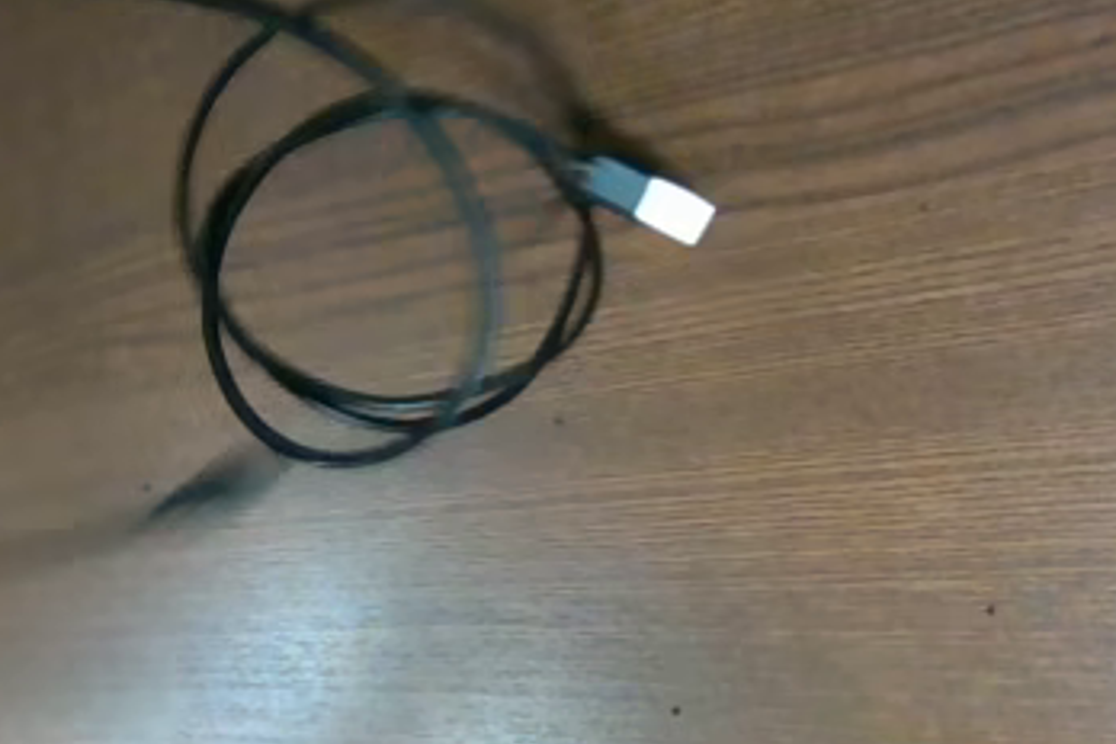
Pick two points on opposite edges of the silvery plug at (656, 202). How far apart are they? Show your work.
True size ≈ 4.1 cm
Opposite edges: (573, 160), (707, 228)
Size in pixels = √((707 - 573)² + (228 - 160)²) = 150 px
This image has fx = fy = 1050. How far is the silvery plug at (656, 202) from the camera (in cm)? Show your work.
Distance = focal length × true size / size in pixels = 1050 × 4.1 / 150 = 28.7 cm
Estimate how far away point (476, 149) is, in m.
0.290
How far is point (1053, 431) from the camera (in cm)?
25.0
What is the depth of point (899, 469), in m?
0.269
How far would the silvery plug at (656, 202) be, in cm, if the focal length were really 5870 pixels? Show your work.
Distance = focal length × true size / size in pixels = 5870 × 4.1 / 150 = 160.4 cm
